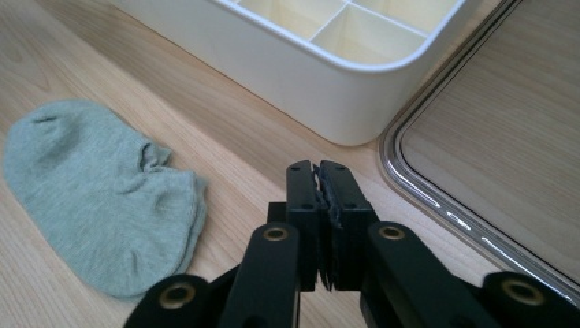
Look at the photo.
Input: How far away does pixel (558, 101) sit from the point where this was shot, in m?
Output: 0.191m
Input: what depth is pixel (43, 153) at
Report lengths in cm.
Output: 18.7cm
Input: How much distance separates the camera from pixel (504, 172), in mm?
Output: 173mm
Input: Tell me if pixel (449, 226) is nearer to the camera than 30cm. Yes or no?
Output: Yes
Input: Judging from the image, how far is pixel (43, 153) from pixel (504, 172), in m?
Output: 0.283m
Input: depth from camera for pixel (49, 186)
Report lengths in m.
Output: 0.185m
